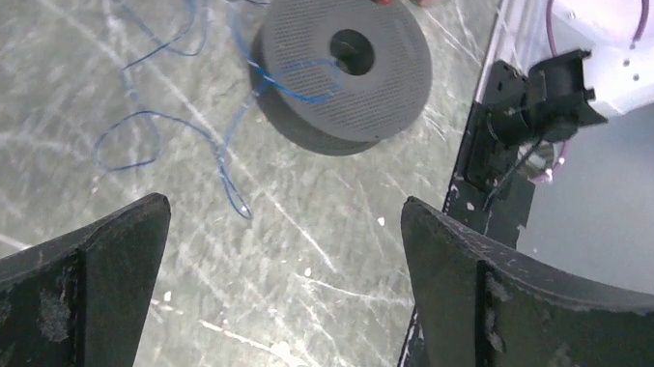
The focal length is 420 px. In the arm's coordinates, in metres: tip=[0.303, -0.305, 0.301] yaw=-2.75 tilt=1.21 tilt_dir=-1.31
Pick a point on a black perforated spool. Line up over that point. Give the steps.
Black perforated spool: pixel (354, 32)
Spot straight below the gripper: (201, 252)
Offset right in the picture ≈ 0.139 m
Offset up in the picture ≈ 0.236 m
Picture right, in the arm's axes = (cos(yaw), sin(yaw)) = (cos(-2.75), sin(-2.75)) = (-0.924, -0.382)
Picture up, in the arm's axes = (-sin(yaw), cos(yaw)) = (0.382, -0.924)
Move = offset right × picture right + offset up × picture up = 0.139 × (-0.924, -0.382) + 0.236 × (0.382, -0.924) = (-0.038, -0.271) m
Target = tip + move = (0.303, -0.305) + (-0.038, -0.271) = (0.265, -0.576) m
Distance to move = √((-0.038)² + (-0.271)²) = 0.274 m
Already lined up (within 0.02 m)? 0.274 ≥ 0.02, so no
